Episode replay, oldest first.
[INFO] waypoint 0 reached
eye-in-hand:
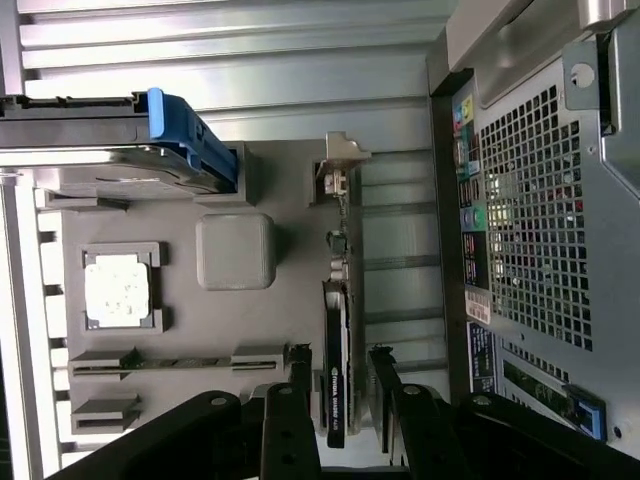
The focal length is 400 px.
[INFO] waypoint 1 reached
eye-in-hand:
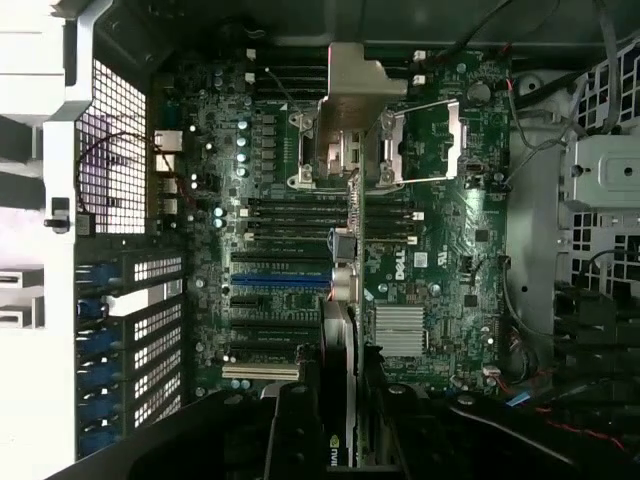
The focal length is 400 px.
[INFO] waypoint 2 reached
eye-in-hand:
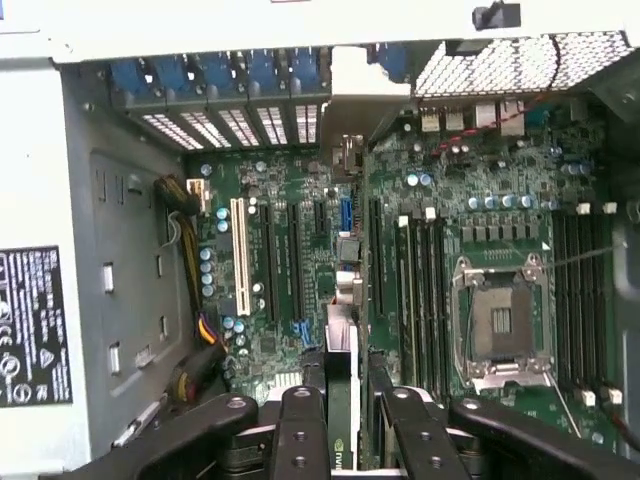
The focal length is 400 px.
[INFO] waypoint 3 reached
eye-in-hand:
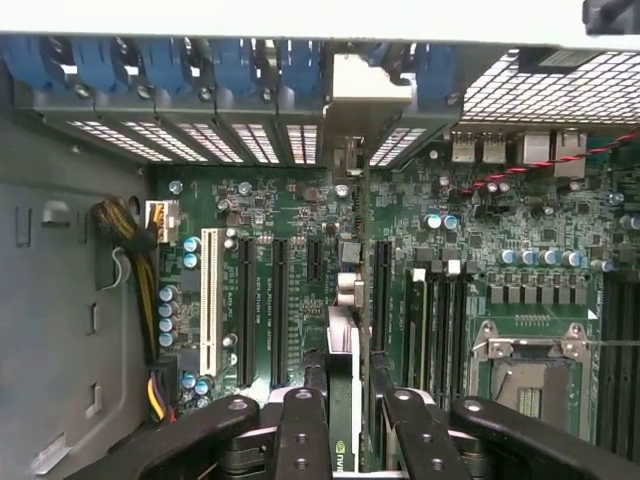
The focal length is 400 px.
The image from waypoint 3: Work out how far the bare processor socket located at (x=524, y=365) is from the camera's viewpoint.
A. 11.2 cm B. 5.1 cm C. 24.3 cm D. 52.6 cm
C

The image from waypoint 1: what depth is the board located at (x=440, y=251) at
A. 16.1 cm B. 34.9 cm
B

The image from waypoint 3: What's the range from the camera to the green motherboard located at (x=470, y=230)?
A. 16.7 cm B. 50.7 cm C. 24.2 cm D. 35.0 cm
C

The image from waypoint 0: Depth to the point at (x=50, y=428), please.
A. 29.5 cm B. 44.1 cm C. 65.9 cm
A

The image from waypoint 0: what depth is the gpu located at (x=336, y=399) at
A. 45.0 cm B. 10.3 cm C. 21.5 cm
C

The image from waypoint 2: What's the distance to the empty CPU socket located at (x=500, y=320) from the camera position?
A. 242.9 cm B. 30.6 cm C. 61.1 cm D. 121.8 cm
B

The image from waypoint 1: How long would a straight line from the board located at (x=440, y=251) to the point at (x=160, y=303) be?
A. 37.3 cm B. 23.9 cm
B

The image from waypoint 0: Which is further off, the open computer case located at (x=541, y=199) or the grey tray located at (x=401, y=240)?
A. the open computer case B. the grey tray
B

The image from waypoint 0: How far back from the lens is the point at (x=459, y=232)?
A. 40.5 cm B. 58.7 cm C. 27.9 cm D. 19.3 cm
C

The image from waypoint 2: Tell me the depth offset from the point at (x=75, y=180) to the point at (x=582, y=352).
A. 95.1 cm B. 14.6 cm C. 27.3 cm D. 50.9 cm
B

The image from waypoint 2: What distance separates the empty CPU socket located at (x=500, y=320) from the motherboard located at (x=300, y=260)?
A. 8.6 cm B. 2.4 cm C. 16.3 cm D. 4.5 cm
C

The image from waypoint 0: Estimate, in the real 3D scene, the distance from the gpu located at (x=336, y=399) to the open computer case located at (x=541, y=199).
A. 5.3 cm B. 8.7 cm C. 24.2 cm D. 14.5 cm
D

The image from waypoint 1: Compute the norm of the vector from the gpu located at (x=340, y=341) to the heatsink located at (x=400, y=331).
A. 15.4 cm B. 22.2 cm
B

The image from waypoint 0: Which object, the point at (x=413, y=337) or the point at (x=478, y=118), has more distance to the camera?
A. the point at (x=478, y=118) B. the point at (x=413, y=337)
B

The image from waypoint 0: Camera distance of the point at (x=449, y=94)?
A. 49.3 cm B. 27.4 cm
B

